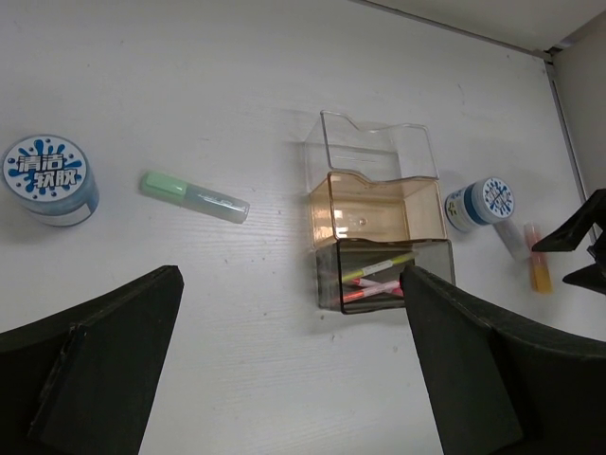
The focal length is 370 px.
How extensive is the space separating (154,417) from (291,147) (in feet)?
1.112

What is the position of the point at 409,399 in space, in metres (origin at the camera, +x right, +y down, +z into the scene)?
(0.130, 0.208, 0.459)

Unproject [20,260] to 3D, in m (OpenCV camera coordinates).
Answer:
(-0.265, 0.025, 0.340)

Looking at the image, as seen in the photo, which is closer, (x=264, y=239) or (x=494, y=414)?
(x=494, y=414)

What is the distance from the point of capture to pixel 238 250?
0.421 metres

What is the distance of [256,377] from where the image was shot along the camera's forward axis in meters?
0.395

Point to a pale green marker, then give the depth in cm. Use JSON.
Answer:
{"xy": [194, 196], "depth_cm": 40.5}

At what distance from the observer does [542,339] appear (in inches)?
2.93

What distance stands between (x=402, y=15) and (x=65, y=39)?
516 mm

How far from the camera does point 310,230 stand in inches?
18.18

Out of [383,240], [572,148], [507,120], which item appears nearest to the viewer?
[383,240]

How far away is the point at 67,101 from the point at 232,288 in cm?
26.5

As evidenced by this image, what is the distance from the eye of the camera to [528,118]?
69.8cm

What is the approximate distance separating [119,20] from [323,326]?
0.435 metres

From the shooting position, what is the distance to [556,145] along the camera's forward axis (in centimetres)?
71.1

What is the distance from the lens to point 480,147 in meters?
0.624

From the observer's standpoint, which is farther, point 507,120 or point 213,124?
point 507,120

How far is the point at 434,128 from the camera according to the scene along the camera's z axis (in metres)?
0.593
